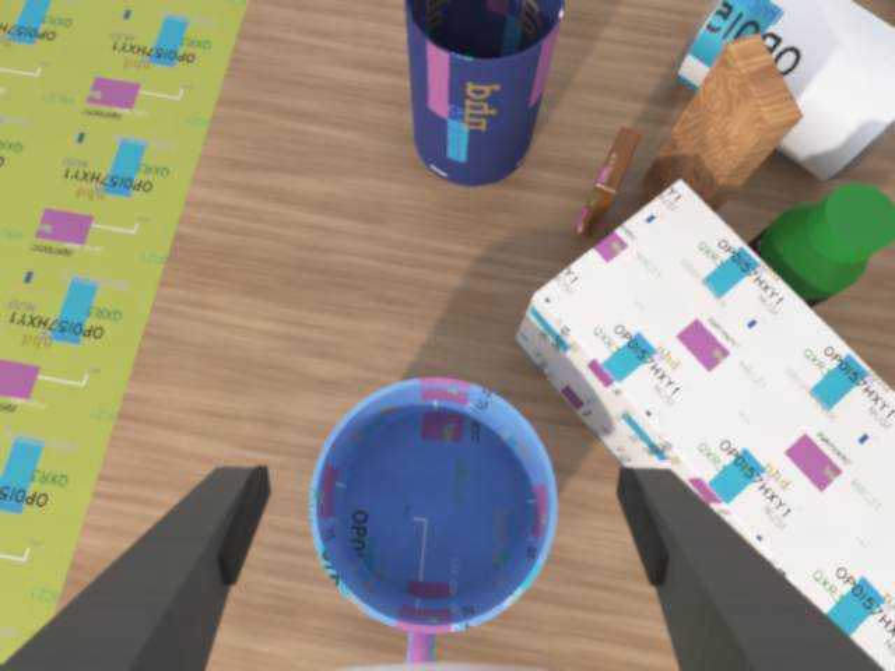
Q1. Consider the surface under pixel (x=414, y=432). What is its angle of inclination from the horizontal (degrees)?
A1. 0°

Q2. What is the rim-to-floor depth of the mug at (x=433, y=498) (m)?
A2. 0.074 metres

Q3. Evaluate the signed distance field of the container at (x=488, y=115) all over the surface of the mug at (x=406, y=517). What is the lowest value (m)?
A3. 0.130 metres

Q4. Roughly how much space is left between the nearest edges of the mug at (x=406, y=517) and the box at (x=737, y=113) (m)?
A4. 0.145 metres

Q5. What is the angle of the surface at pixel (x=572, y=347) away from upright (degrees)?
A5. 1°

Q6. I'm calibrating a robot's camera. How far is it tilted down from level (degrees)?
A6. 75°

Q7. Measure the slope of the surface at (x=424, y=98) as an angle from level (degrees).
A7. 90°

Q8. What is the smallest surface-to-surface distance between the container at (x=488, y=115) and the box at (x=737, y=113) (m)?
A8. 0.068 metres

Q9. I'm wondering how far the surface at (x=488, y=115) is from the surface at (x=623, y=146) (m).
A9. 0.069 metres

